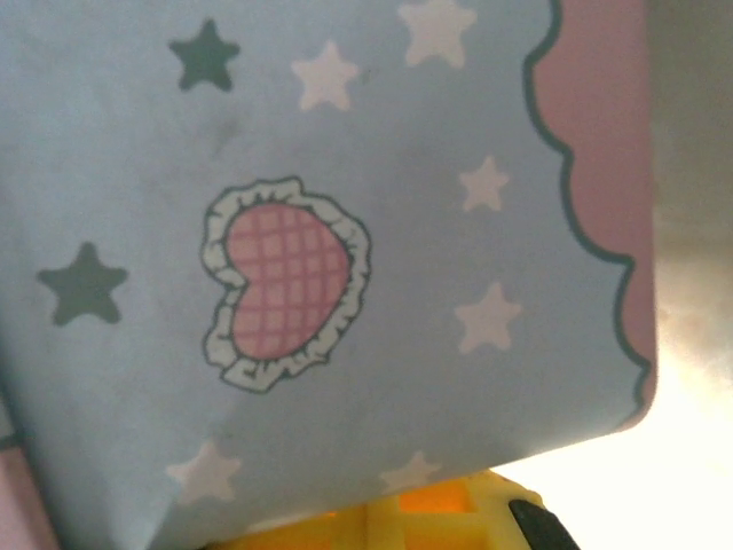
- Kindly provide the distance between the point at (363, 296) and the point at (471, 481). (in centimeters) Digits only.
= 3.6
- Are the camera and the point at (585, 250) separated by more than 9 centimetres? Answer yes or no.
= No.
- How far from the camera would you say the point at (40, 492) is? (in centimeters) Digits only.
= 5.0
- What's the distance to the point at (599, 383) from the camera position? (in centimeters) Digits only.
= 6.1
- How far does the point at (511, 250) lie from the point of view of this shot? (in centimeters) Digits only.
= 5.5
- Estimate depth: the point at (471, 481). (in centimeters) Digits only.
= 6.8
